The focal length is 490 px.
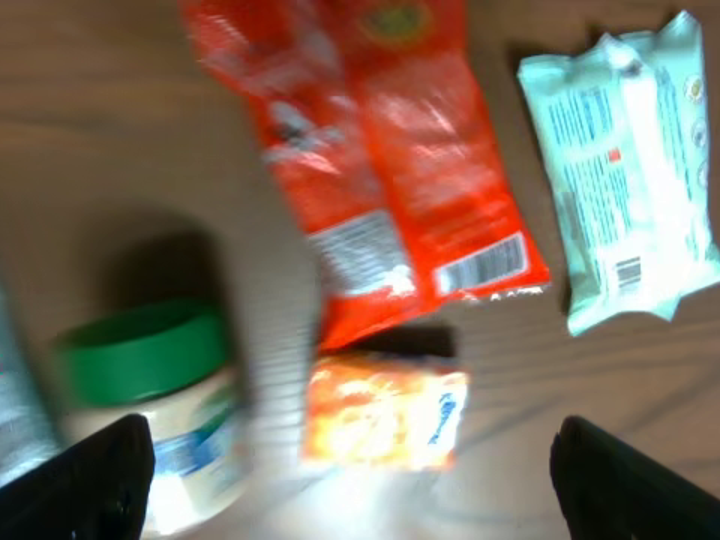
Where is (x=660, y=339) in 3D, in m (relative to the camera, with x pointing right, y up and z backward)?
(0.161, -0.037, -0.263)

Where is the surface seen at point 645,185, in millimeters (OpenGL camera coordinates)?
(126, 37, -217)

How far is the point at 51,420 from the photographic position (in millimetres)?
241

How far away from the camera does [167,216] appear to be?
0.749ft

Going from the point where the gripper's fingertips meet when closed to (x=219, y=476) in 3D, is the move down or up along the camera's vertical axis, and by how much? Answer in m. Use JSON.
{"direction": "down", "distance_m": 0.050}

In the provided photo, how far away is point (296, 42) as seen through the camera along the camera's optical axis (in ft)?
0.64

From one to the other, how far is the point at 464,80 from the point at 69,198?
7.29 inches

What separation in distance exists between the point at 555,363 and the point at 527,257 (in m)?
0.08

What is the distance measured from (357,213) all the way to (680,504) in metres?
0.15

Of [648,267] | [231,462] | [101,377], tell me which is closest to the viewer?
[101,377]

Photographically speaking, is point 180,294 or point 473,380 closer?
point 180,294

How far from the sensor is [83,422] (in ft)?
0.60

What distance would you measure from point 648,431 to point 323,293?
0.20 m

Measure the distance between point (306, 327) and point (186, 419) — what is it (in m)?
0.08

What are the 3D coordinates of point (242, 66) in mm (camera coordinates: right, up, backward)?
(-47, 81, -193)

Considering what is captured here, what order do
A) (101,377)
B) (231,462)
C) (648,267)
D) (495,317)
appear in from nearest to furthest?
(101,377), (231,462), (648,267), (495,317)

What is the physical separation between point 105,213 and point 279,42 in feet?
0.37

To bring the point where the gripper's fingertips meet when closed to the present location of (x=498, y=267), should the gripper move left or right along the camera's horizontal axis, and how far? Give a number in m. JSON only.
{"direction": "right", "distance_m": 0.064}

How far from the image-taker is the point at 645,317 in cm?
26.0

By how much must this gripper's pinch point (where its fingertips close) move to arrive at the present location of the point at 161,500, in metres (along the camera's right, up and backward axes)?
(-0.073, -0.055, -0.089)

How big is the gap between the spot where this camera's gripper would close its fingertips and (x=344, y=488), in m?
0.19

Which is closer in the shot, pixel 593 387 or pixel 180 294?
pixel 180 294

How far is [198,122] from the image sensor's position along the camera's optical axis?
22.1 cm

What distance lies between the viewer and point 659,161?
8.48 inches

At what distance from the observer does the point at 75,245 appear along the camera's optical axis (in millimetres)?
227

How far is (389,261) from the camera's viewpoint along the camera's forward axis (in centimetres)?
20.1

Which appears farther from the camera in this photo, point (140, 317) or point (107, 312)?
point (107, 312)
